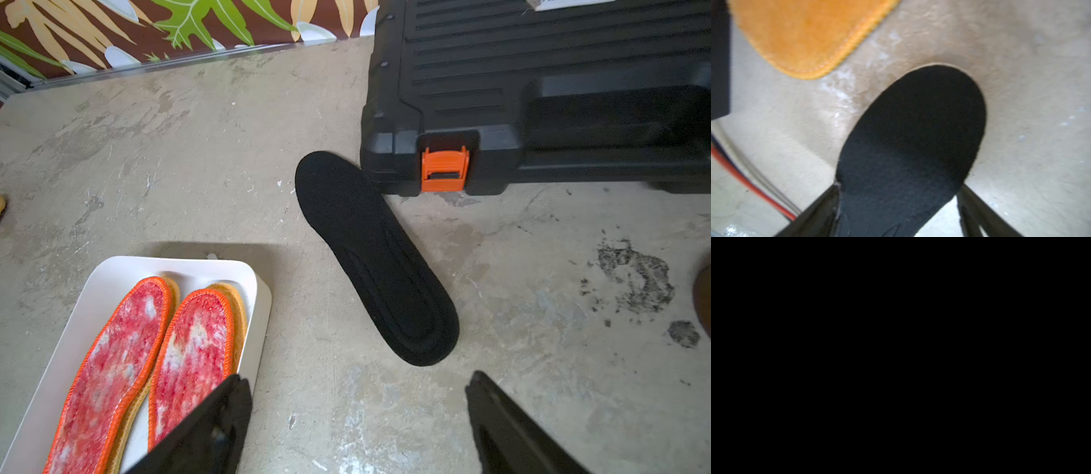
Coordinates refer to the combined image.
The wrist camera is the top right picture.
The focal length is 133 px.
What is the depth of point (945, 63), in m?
0.067
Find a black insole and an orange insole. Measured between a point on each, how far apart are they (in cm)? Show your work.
Black insole: at (912, 133), depth ≈ 7.8 cm
Orange insole: at (804, 37), depth ≈ 6.5 cm
Offset across the image ≈ 7.1 cm
Depth offset = 7.8 - 6.5 = 1.3 cm
Total distance = √(offset across the image² + depth offset²) = √(7.1² + 1.3²) = 7.2 cm
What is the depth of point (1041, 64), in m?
0.063
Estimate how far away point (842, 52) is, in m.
0.067
